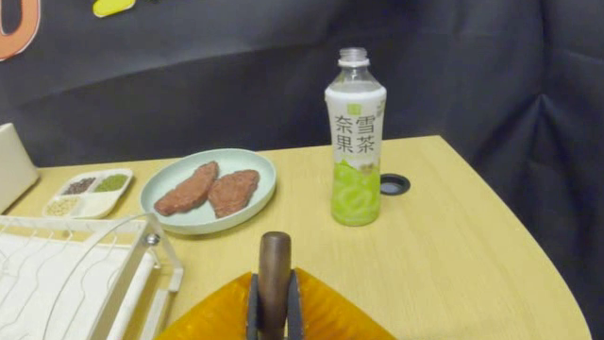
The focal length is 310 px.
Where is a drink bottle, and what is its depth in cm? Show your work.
Pixel: (355, 137)
Endpoints: (331, 136), (382, 136)
Size in pixels = 382 - 331 = 51 px
Actual size: about 4.8 cm
Depth = focal length * actual size / size in pixels = 310 * 4.8 / 51 = 29.2 cm
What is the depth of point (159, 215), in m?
0.382
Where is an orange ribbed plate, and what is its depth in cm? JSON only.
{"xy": [337, 325], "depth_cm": 9.3}
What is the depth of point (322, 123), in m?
0.608
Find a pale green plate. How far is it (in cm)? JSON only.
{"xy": [209, 190], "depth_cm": 40.9}
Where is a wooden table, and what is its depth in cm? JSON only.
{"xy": [465, 280], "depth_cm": 22.9}
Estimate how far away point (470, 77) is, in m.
0.532
